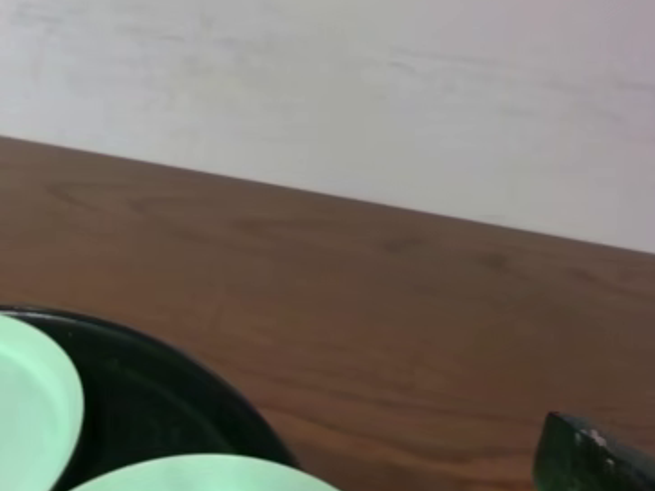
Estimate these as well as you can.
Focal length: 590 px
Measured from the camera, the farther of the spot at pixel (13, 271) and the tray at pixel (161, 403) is the spot at pixel (13, 271).
